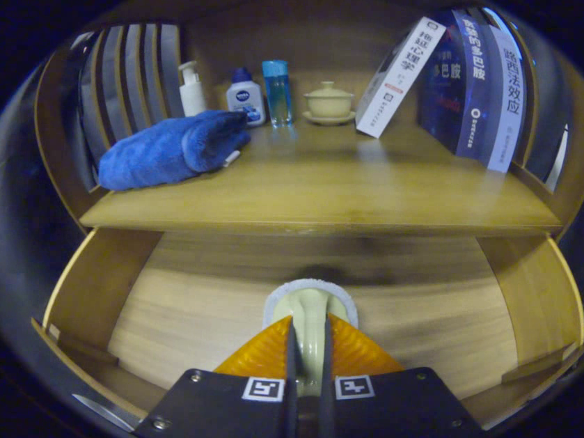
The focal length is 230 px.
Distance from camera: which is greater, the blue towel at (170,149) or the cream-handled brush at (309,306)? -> the blue towel
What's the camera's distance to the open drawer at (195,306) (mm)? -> 224 millimetres
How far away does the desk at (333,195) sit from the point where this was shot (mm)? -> 169 millimetres
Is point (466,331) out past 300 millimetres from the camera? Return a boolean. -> false
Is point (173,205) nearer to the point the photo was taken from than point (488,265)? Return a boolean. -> true
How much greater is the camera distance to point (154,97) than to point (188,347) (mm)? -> 112 millimetres
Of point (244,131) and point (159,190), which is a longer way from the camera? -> point (244,131)
